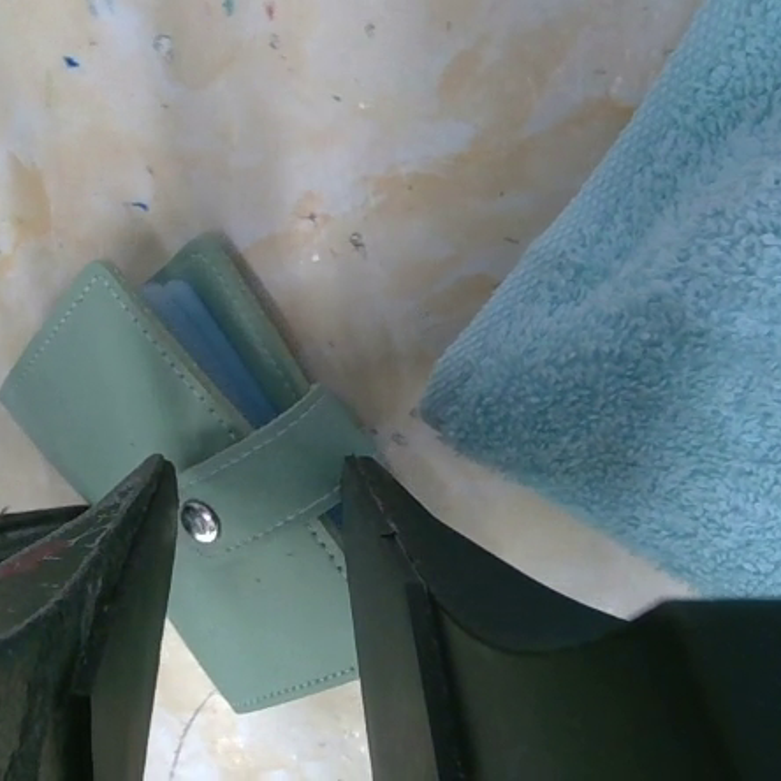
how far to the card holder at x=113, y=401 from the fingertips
1.6 inches
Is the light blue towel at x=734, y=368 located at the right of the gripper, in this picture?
yes
